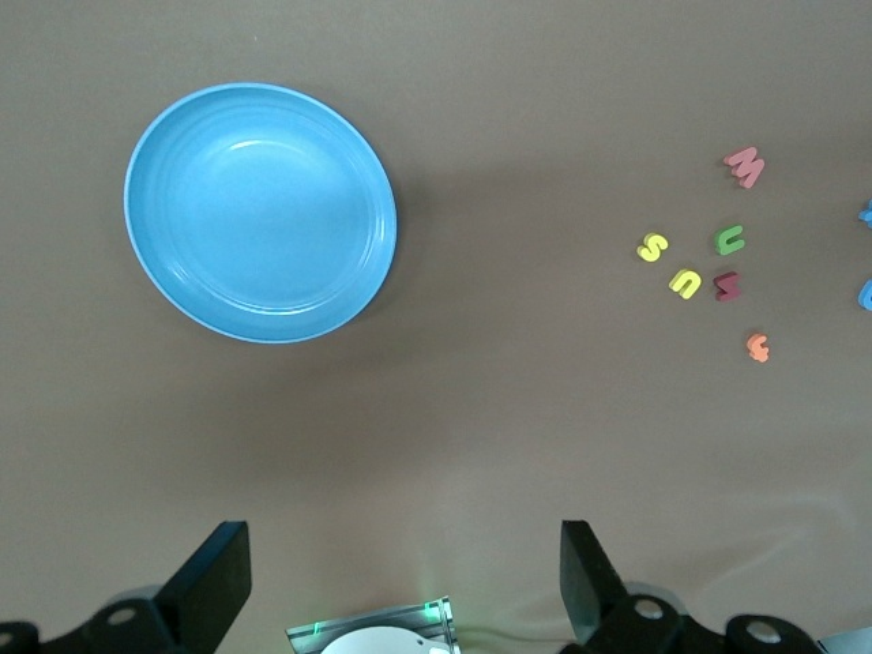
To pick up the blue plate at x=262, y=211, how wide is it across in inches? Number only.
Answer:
7.7
